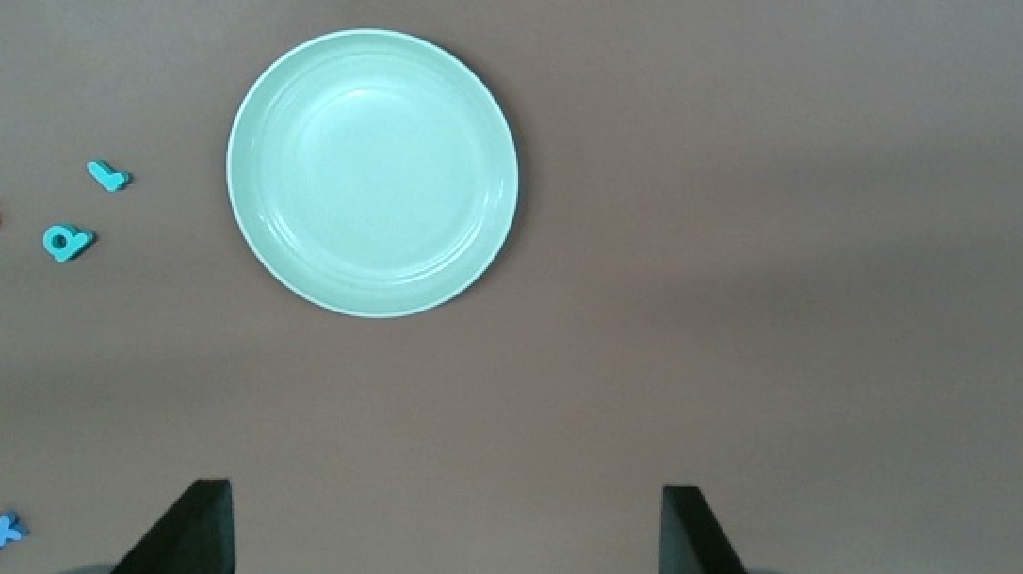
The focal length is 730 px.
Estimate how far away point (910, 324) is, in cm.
54.1
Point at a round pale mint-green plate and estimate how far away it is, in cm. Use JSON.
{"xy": [373, 162], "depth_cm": 51.6}
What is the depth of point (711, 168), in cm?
51.6
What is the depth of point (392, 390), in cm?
56.2
